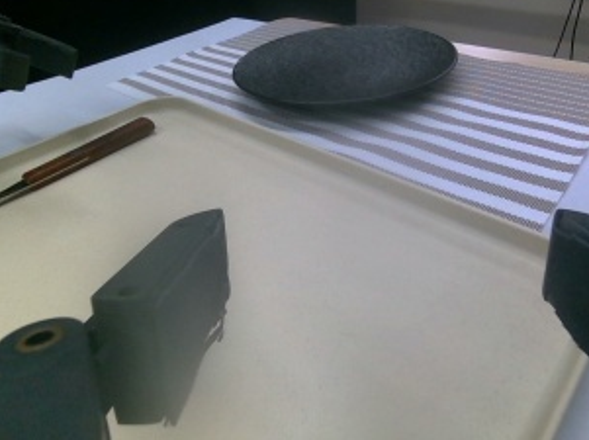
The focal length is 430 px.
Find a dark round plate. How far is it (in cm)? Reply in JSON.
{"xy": [347, 63], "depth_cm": 42.5}
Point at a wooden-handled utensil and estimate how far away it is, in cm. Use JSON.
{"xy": [135, 130], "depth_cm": 33.4}
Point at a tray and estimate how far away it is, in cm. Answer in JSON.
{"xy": [398, 339], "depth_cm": 17.5}
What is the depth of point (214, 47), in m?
0.52
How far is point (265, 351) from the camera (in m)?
0.18
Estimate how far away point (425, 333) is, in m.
0.18
